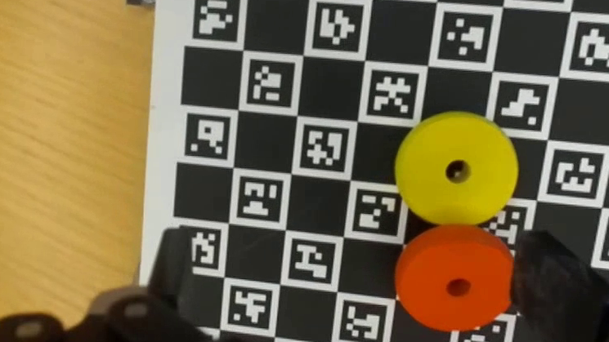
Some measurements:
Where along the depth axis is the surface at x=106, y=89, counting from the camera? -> 223mm or so.
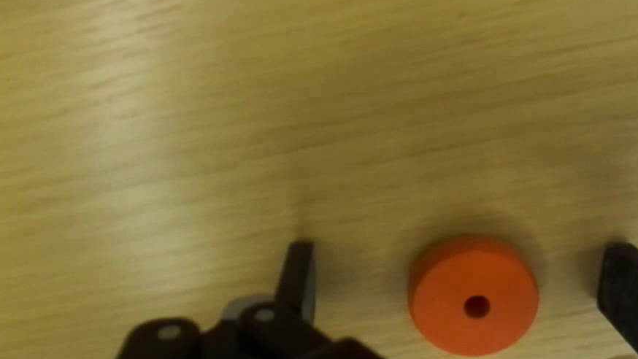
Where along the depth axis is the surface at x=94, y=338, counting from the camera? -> 176mm or so.
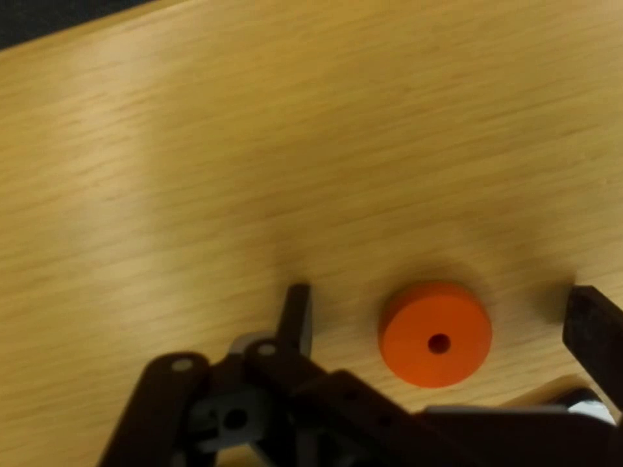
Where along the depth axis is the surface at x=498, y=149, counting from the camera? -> 138mm or so.
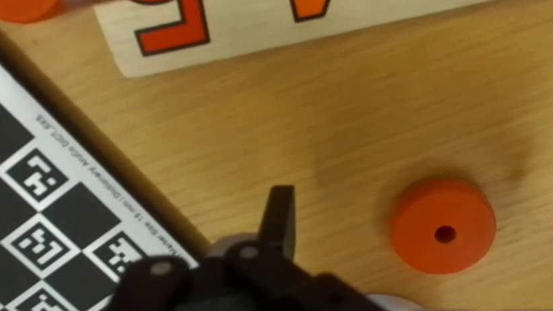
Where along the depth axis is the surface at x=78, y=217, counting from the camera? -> 183mm or so.
